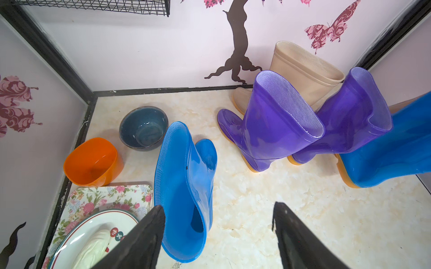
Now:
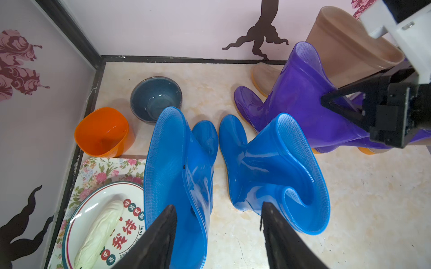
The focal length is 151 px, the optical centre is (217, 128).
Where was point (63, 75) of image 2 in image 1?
[56, 112]
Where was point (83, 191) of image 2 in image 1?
[68, 224]
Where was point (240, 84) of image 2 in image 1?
[222, 107]
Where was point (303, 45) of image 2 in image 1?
[265, 74]
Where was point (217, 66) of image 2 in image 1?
[200, 93]
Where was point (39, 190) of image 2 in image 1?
[22, 228]
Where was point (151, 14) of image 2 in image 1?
[139, 55]
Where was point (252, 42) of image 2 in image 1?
[230, 71]
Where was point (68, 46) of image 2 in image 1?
[62, 85]
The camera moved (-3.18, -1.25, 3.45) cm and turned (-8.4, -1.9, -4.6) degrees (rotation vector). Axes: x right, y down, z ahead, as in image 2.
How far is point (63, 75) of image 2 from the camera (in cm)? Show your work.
Match in image 1: (56, 112)
Lens distortion: small
Corrected for the turn = (56, 112) rotated by (8.4, 1.9, 4.6) degrees = (64, 77)
Parallax in y = 77 − 75 = 2 px, too small to triangulate
Estimated depth ≈ 43.4 cm
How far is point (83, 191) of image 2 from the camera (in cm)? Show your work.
Match in image 1: (68, 224)
Lens distortion: small, but non-square pixels can throw off triangulation
Estimated depth ≈ 38.0 cm
